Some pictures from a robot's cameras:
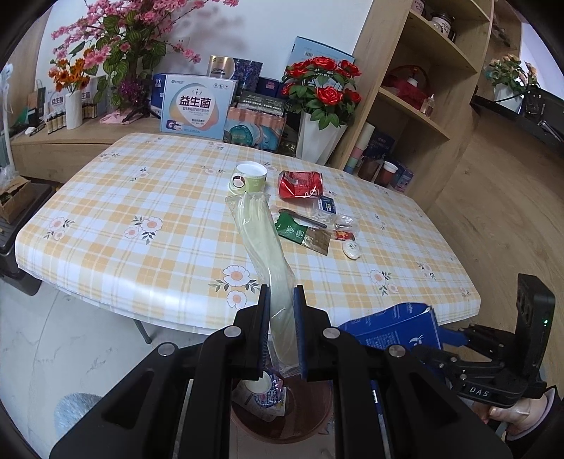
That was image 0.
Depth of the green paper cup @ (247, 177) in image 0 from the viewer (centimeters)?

42.8

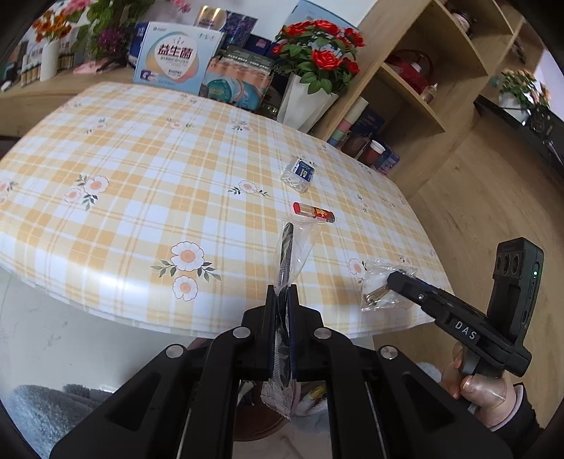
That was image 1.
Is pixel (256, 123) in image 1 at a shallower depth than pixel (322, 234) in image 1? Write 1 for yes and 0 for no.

0

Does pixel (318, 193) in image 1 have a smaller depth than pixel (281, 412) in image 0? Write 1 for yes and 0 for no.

1

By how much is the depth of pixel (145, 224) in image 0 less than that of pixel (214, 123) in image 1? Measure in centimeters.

11.6

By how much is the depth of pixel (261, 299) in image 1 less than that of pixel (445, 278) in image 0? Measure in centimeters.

22.9

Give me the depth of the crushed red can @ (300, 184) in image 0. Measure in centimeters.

48.5

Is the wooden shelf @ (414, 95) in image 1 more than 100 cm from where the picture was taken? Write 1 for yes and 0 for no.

0

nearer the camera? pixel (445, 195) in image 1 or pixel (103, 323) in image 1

pixel (103, 323) in image 1

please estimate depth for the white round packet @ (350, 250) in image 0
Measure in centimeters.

40.5

